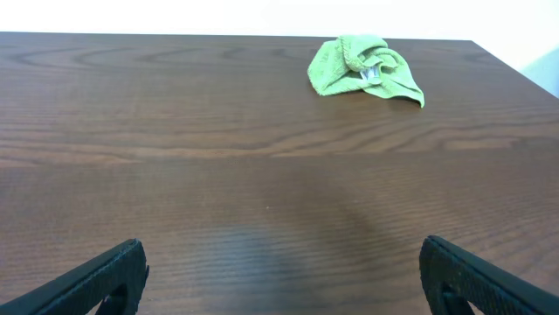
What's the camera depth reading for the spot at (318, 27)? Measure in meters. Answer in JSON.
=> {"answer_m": 0.591}
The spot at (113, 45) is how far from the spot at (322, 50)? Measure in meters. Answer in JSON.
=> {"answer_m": 0.371}
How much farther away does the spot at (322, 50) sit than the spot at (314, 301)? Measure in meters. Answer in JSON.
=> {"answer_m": 0.235}
